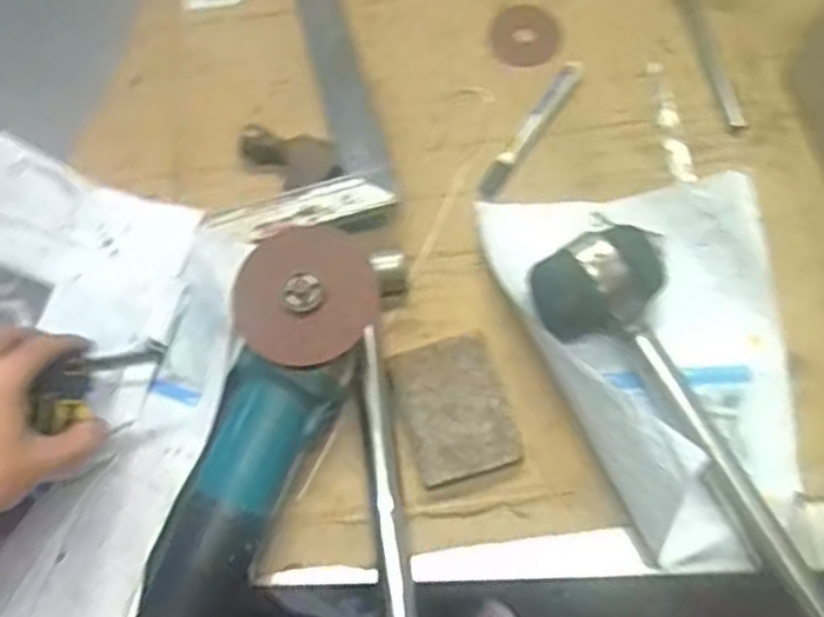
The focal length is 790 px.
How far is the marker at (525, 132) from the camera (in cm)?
64.6
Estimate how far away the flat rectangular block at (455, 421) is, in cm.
56.1
